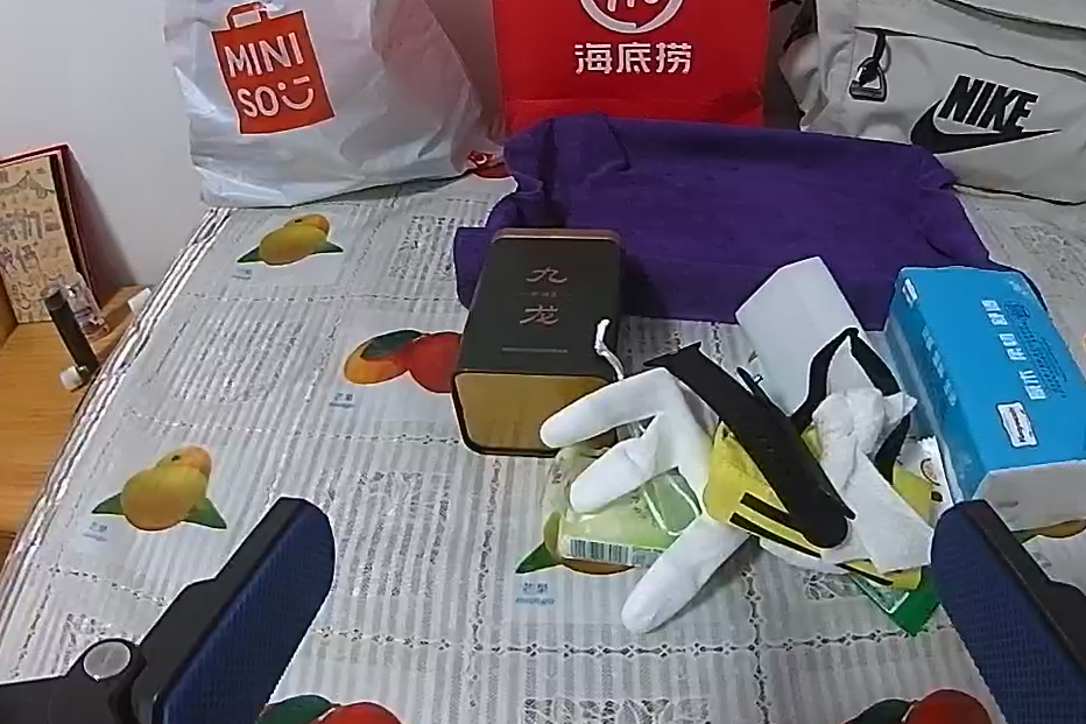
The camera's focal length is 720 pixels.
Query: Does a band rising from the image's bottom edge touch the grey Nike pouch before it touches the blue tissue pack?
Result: no
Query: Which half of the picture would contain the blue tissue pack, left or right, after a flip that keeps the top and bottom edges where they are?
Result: left
